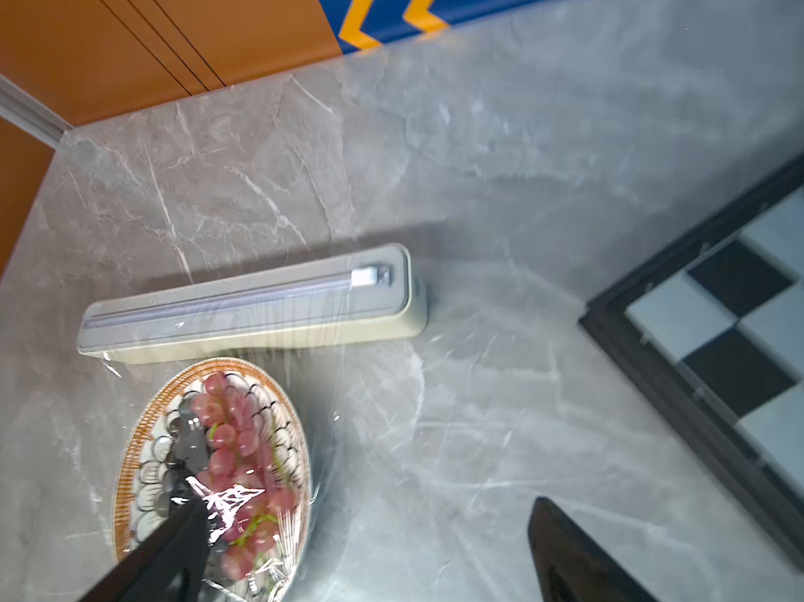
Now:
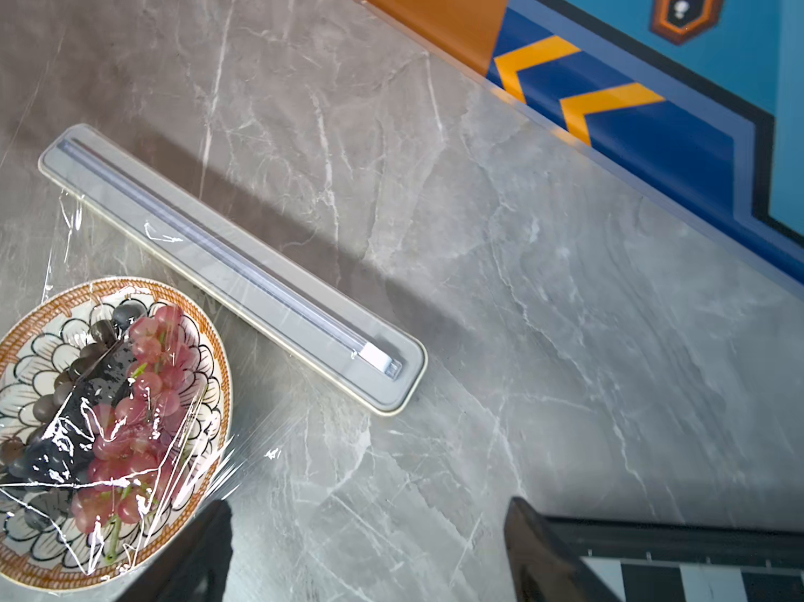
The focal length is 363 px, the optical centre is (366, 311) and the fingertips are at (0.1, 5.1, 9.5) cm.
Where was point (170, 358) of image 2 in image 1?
[233, 412]
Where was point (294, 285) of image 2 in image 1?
[277, 283]
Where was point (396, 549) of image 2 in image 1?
[497, 426]
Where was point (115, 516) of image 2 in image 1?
[258, 550]
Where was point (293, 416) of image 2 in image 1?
[351, 388]
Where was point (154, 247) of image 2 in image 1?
[173, 340]
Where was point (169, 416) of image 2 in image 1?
[255, 451]
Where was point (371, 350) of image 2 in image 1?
[357, 274]
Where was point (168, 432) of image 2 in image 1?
[263, 466]
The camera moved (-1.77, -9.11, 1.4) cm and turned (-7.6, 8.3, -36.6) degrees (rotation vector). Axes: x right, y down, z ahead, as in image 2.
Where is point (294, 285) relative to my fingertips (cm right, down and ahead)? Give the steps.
Match in image 1: (277, 283)
Lens distortion: small
Corrected for the turn = (277, 283) rotated by (7.6, -8.3, 36.6) degrees = (272, 166)
Parallax in y = 166 - 285 = -119 px
Pixels from centre = 166 - 311 = -145 px
Depth = (focal length * move down - pixels from centre * move ahead) / parallax = (363 * (-9.11) - (-145) * 1.4) / (-119) = (-3306.93 - (-203)) / (-119) = -3103.93 / (-119) = 26.1 cm
Right of the camera = (x - centre x) * depth / focal length = (294 - 366) * 26.1 / 363 = -5.2 cm
Down from the camera = (y - centre y) * depth / focal length = (285 - 311) * 26.1 / 363 = -1.9 cm
Offset = (right, down, depth) - fingertips = (-5.2, -1.9, 26.1) - (0.1, 5.1, 9.5) = (-5.3, -7.0, 16.6) cm
If I closed now, would that point be between the fingertips? no
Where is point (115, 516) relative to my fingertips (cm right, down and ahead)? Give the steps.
Match in image 1: (258, 550)
Lens distortion: small
Corrected for the turn = (258, 550) rotated by (7.6, -8.3, 36.6) degrees = (97, 378)
Parallax in y = 378 - 516 = -138 px
Pixels from centre = 378 - 311 = 67 px
Depth = (focal length * move down - pixels from centre * move ahead) / parallax = (363 * (-9.11) - 67 * 1.4) / (-138) = (-3306.93 - 93.8) / (-138) = -3400.73 / (-138) = 24.6 cm
Right of the camera ~ -17.1 cm
Down from the camera ~ 13.0 cm
Offset = (right, down, depth) - fingertips = (-17.1, 13.0, 24.6) - (0.1, 5.1, 9.5) = (-17.2, 7.9, 15.1) cm
If I closed now, would that point be between the fingertips? no
